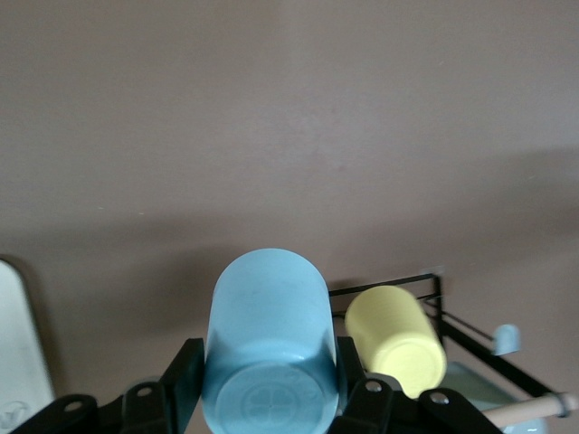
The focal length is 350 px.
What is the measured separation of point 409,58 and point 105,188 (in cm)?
37.2

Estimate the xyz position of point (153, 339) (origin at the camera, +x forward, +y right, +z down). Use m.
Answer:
(0.390, -0.155, 0.133)

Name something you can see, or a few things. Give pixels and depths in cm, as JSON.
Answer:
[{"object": "blue cup", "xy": [270, 344], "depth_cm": 13.5}, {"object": "yellow cup", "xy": [396, 339], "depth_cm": 27.2}]

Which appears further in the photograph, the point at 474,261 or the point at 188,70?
the point at 474,261

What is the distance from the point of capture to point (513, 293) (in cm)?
48.0

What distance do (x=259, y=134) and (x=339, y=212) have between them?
130 mm

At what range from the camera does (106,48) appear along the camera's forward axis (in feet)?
1.142

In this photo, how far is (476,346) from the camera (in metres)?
0.360

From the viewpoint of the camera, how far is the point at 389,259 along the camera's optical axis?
43.7 centimetres

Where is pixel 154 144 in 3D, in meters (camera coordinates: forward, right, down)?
(0.367, -0.145, -0.081)

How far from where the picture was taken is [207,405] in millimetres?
135

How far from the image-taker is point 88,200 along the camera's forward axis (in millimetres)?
360

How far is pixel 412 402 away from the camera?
0.112m

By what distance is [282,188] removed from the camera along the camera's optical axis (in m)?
0.400

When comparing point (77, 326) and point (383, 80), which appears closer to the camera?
point (77, 326)

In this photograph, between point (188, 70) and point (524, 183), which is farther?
point (524, 183)

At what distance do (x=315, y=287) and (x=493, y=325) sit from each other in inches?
16.02
